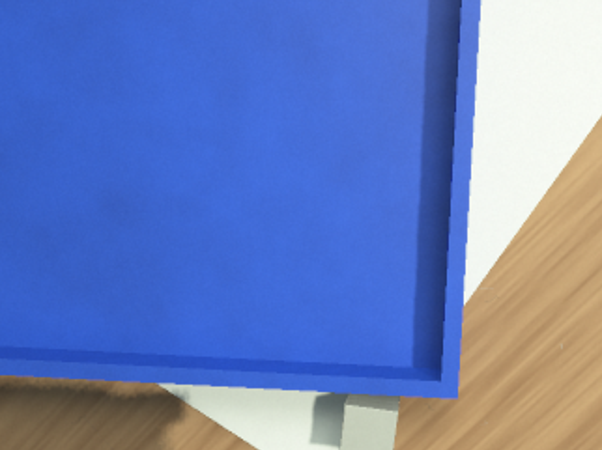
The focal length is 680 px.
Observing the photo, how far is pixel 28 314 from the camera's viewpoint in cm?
28.9

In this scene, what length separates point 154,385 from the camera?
0.29 meters

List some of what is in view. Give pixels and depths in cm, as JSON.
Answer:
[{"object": "tray", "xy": [144, 118], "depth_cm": 27.3}, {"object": "block", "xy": [369, 426], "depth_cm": 24.8}]

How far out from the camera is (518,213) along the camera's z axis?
251 millimetres

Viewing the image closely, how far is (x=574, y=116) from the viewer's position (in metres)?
0.24

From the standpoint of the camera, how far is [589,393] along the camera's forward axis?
0.831ft

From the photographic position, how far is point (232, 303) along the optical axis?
27.3cm

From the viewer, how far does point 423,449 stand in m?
0.27

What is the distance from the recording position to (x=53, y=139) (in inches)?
11.05
